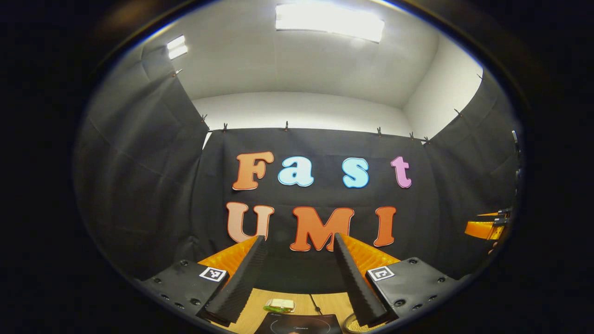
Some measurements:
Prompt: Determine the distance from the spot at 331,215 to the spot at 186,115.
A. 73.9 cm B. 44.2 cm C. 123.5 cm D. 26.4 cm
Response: C

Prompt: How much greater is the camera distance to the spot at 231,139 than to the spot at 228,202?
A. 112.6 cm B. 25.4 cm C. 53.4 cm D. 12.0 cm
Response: B

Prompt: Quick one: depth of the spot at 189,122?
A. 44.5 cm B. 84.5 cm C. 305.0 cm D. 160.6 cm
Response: B

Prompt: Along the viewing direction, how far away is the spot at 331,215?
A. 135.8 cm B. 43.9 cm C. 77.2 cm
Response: C

